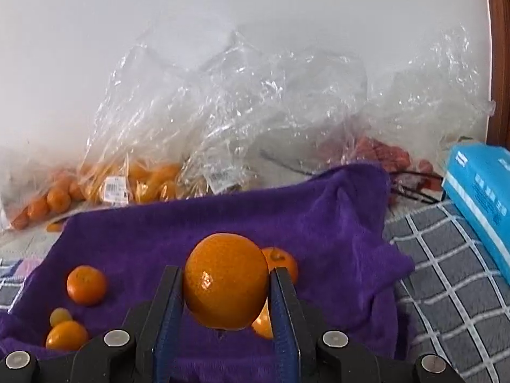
If the blue tissue pack at (493, 193) were pushed a little toward the right edge of the frame, would it get farther from the centre?
yes

Adding atmospheric haze in post, where far objects fade toward gray, which of the orange at (227, 268) or the blue tissue pack at (493, 193) would keep more of its original color?
the orange

If the blue tissue pack at (493, 193) were slid straight toward the orange at (227, 268), would it move right or left across the image?
left

